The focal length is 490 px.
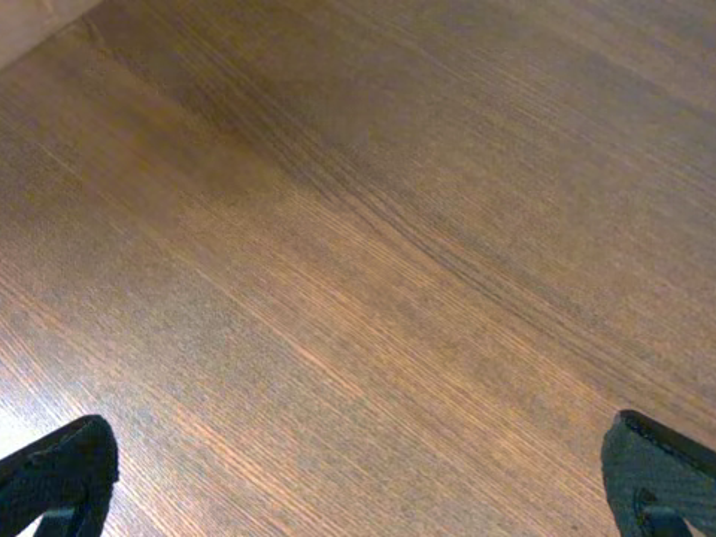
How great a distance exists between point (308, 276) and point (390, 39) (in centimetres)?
24.0

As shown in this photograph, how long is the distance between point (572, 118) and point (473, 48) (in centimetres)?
10.9

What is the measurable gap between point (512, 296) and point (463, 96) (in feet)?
0.595

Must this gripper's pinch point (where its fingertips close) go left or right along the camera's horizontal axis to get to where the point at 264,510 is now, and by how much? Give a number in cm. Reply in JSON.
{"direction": "left", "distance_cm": 5.5}

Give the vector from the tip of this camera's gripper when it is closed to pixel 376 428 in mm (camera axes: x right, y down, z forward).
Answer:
(10, 64, 201)

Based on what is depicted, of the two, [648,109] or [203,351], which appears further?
[648,109]

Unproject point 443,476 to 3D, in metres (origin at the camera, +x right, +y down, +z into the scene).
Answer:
(0.051, 0.124, 0.286)

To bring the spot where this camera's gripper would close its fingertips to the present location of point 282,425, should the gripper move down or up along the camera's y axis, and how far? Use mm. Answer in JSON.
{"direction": "down", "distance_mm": 62}

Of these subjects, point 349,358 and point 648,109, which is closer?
point 349,358

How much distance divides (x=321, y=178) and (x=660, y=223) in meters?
0.260

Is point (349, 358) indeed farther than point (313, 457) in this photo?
Yes

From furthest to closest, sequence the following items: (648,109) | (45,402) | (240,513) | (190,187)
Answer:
(648,109) → (190,187) → (45,402) → (240,513)

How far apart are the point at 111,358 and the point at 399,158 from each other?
24.8 centimetres

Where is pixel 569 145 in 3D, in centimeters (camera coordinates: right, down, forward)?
(17.2, -10.0, 38.9)

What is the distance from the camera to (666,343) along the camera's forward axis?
322 millimetres

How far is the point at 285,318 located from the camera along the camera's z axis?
1.064ft

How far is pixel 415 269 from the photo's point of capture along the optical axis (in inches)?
13.43

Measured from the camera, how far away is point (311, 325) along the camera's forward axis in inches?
12.70

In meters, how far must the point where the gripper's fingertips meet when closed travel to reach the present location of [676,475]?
0.053

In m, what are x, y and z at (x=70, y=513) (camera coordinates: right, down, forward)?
(-0.049, 0.042, 0.083)

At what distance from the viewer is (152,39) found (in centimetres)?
42.6

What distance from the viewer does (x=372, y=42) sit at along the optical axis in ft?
1.415

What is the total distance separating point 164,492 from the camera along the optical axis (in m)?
0.280

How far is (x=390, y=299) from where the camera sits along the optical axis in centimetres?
33.2

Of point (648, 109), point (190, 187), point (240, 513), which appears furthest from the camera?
point (648, 109)

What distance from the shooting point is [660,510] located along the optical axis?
0.080 metres

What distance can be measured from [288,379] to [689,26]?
49.2 centimetres
